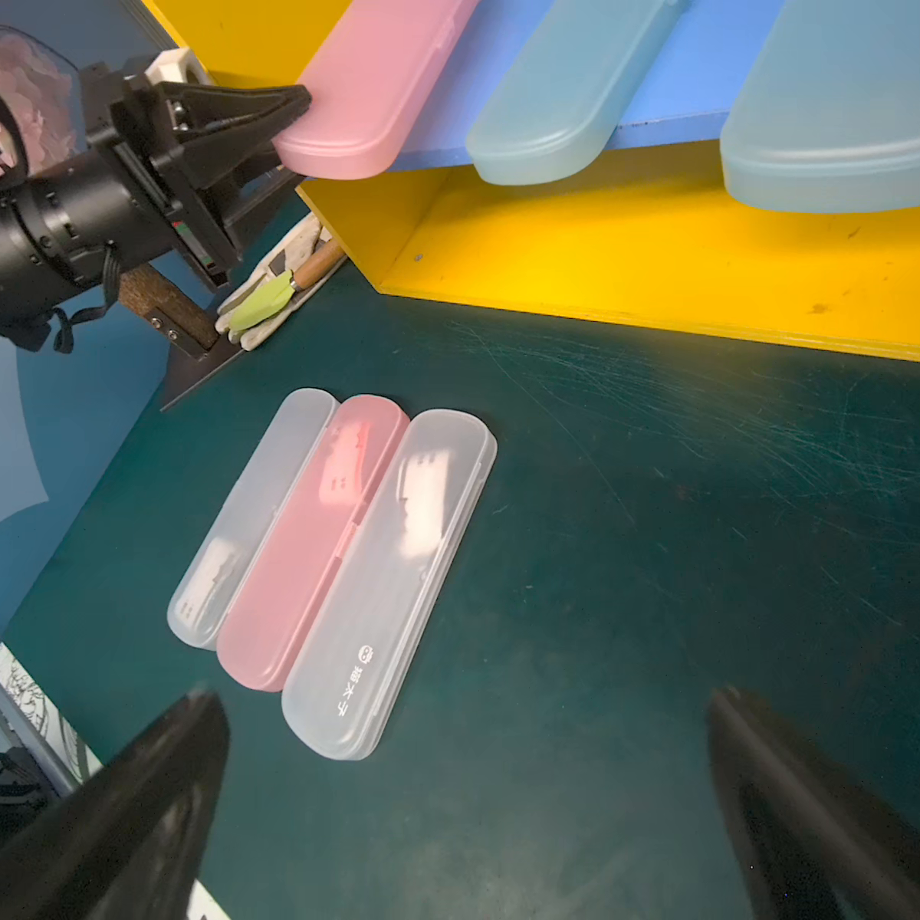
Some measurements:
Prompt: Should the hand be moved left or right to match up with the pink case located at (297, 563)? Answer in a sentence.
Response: Relative to the end effector, the pink case located at (297, 563) falls on the left.

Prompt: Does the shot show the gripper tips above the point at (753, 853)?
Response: Yes.

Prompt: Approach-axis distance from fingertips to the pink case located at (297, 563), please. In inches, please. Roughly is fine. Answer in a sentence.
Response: Ignoring sideways offset, the pink case located at (297, 563) is ahead of the fingertips along the tool axis by 10 in.

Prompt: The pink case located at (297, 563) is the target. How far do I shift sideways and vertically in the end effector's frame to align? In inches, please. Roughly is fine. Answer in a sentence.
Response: The in-plane displacement from the gripper axis to the pink case located at (297, 563) amounts to 5 in left and 7 in down.

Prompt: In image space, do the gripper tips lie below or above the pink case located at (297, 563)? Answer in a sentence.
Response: In the picture, the gripper tips are below the pink case located at (297, 563).

